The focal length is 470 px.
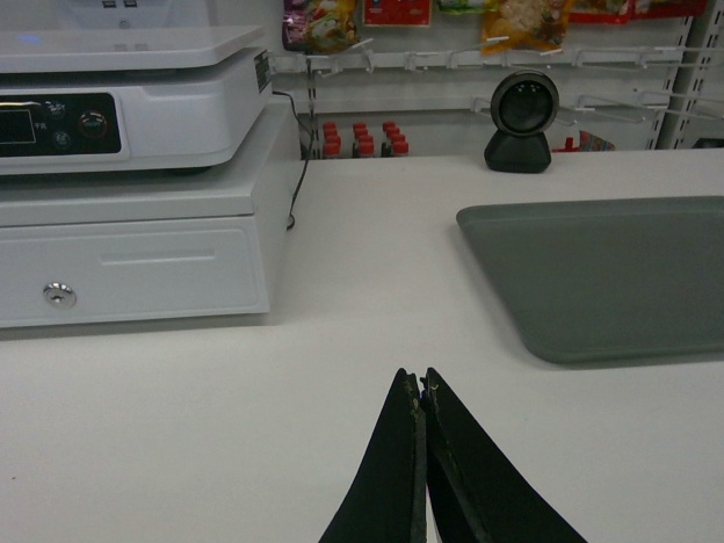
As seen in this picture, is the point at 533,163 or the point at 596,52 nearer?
the point at 533,163

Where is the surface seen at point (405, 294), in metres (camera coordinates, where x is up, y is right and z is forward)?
(-0.020, 0.038, 0.410)

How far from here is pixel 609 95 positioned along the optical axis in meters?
1.167

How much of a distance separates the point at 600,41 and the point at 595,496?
117.4 cm

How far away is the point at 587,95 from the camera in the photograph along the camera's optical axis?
45.67 inches

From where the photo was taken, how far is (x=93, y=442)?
0.911 feet

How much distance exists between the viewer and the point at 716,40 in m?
1.123

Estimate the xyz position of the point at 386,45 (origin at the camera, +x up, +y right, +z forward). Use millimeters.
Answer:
(523, 57, 1091)

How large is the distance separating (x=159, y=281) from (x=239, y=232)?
72 millimetres

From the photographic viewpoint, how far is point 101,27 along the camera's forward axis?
58.6 centimetres

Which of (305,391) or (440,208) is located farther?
(440,208)

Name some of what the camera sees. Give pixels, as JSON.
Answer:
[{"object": "tray", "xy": [618, 270]}]

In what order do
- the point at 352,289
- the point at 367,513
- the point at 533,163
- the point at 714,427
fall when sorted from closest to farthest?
the point at 367,513, the point at 714,427, the point at 352,289, the point at 533,163

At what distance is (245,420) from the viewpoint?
28.9cm

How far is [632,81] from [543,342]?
3.646 ft

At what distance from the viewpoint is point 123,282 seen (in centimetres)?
34.1

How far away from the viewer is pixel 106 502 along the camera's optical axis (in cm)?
24.3

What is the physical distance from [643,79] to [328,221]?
3.418 feet
